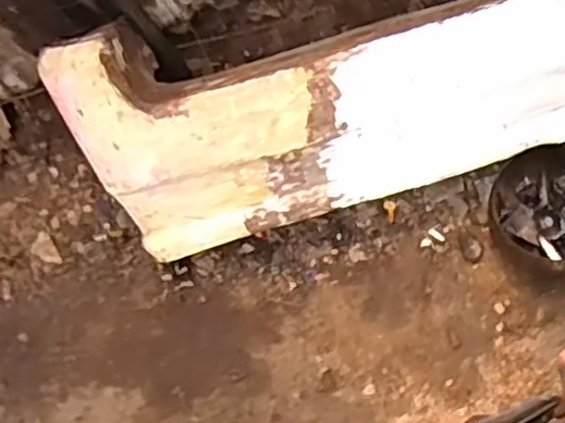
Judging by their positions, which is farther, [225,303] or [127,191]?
[225,303]

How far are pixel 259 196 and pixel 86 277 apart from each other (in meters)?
0.42

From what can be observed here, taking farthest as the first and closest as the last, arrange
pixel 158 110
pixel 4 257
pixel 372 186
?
pixel 4 257 > pixel 372 186 > pixel 158 110

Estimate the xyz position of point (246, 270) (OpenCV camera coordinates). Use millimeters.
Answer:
(-62, 117, 1477)

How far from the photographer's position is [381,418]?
4.281 ft

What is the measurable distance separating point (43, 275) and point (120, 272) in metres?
0.15

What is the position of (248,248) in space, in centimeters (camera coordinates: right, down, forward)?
(-5.9, 7.3, 147.7)

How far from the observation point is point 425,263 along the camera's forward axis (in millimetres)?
1403

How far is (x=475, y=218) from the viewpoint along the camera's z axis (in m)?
1.40

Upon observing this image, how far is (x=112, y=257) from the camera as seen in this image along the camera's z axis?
1528 millimetres

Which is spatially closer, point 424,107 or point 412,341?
point 424,107

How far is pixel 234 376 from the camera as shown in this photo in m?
1.39

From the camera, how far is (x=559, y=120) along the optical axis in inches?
48.17

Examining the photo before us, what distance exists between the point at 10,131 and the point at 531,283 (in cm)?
105.7

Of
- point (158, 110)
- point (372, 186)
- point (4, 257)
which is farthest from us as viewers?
point (4, 257)

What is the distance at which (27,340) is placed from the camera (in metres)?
1.51

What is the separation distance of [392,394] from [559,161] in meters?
0.56

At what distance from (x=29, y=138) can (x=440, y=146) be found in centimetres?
81.2

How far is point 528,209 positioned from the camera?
137.3cm

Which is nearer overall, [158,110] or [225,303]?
[158,110]

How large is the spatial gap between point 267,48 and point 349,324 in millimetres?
589

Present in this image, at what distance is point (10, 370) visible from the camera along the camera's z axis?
1488 millimetres

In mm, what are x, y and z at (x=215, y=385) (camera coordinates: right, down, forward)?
(-114, 322, 1395)
